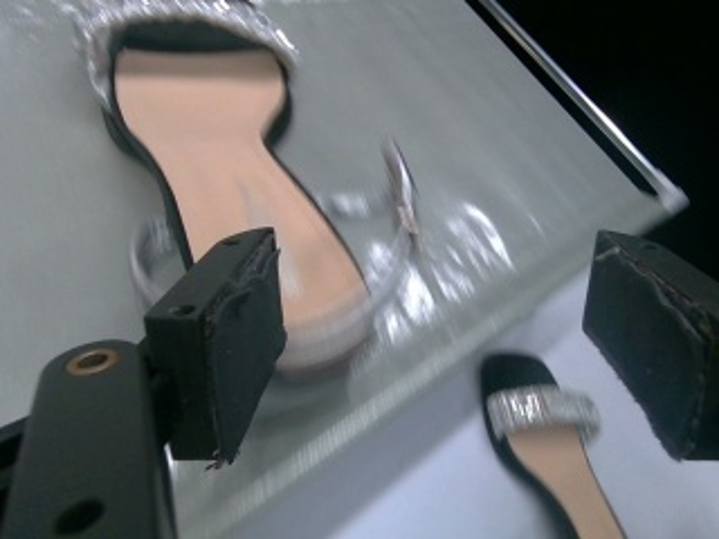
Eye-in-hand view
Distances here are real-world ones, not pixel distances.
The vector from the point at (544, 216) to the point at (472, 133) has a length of 71 mm.
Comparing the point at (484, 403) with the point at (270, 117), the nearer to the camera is the point at (270, 117).
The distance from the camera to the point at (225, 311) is 78 mm.
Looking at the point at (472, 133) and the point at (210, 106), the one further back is the point at (472, 133).
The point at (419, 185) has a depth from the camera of 272 mm.
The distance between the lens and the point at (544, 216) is 288 mm.
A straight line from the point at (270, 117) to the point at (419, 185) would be 86 mm long.
